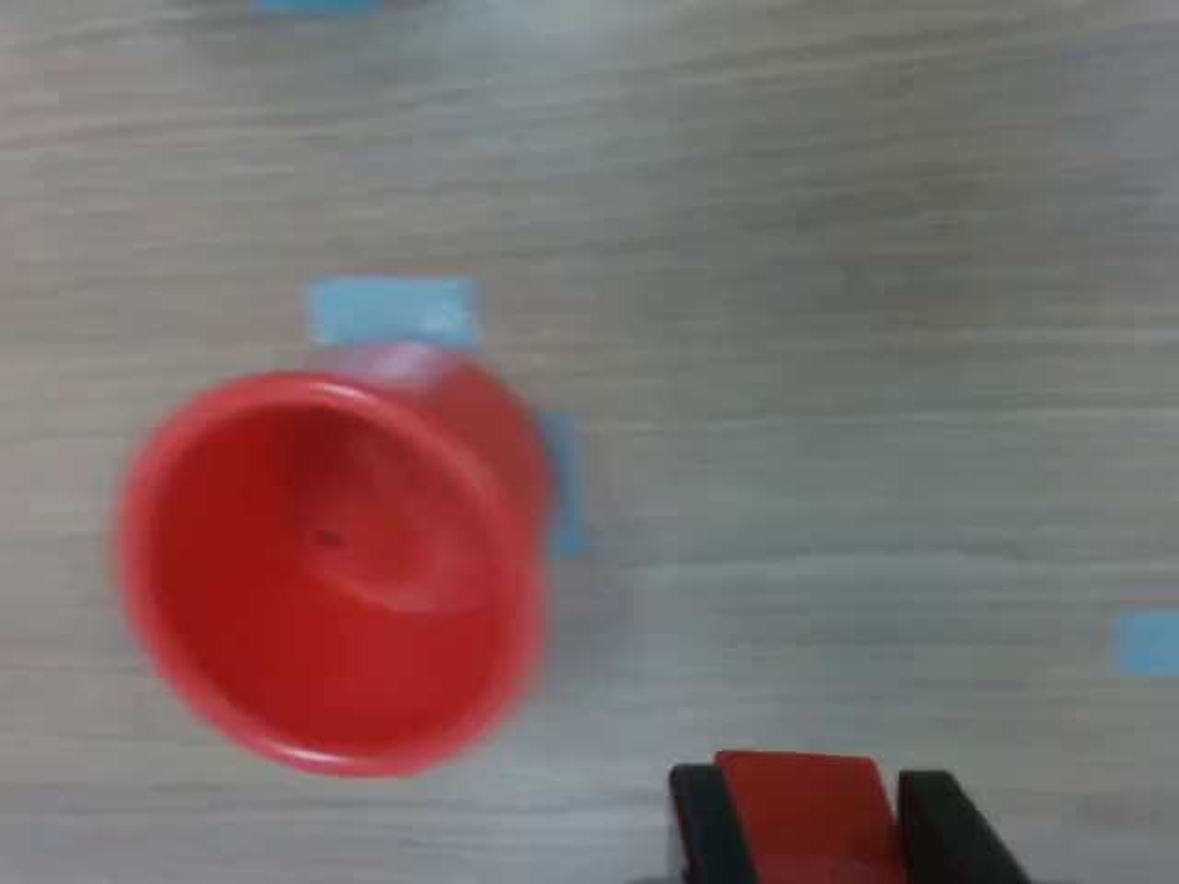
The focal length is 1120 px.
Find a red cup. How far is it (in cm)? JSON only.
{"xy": [328, 553], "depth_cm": 32.2}
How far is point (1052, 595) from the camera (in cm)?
30.2
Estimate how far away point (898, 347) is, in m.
0.286
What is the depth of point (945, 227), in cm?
27.5
